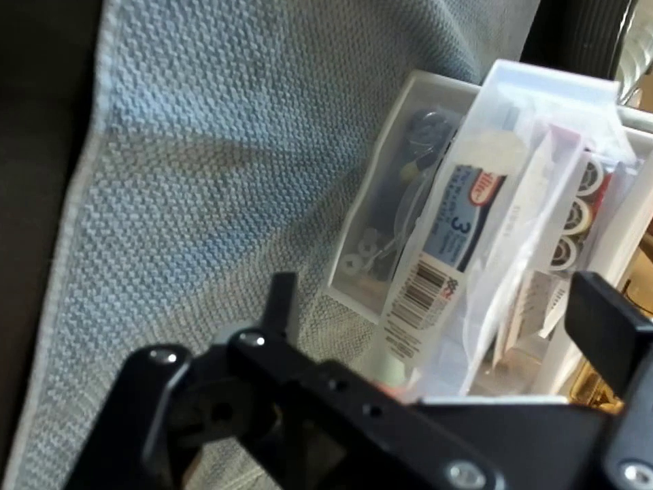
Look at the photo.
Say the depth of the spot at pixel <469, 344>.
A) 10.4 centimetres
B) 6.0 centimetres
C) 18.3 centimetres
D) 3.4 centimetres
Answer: C)
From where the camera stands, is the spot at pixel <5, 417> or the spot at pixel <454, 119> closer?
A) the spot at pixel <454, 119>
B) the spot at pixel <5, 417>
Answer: B)
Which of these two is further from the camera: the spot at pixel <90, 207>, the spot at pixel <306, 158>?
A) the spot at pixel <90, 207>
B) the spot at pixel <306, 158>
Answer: B)
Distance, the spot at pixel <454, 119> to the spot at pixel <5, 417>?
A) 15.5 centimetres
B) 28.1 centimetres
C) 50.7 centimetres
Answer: B)
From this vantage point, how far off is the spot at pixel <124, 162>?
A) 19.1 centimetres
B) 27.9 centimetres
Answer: A)
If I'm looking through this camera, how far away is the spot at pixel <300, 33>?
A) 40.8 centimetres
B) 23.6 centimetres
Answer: B)
